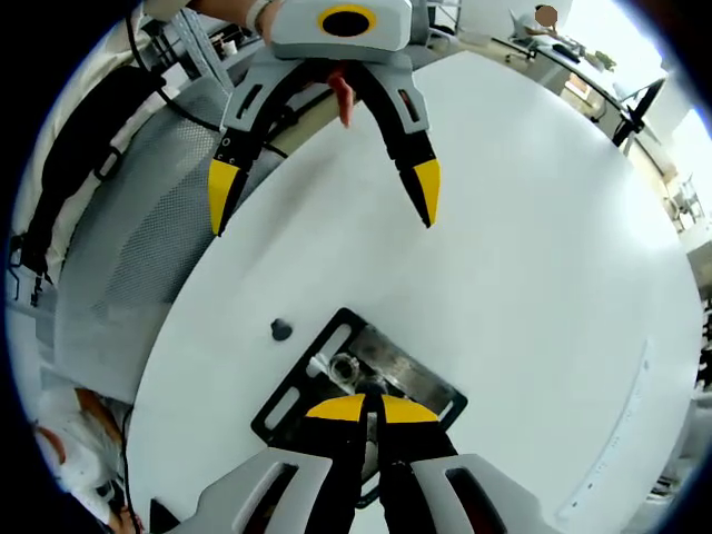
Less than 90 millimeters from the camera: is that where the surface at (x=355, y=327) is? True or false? False
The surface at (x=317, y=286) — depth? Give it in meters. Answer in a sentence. The surface at (x=317, y=286) lies at roughly 0.207 meters from the camera.
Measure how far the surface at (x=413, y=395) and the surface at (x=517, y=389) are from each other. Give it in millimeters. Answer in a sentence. The surface at (x=413, y=395) and the surface at (x=517, y=389) sit about 116 millimeters from each other.
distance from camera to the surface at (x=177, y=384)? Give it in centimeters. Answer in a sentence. The camera is separated from the surface at (x=177, y=384) by 19.2 centimeters.
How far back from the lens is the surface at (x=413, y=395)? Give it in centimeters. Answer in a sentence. From where the picture was taken, the surface at (x=413, y=395) is about 13.9 centimeters away.
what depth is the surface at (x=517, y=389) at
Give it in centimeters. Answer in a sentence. The distance from the camera to the surface at (x=517, y=389) is 16.8 centimeters.
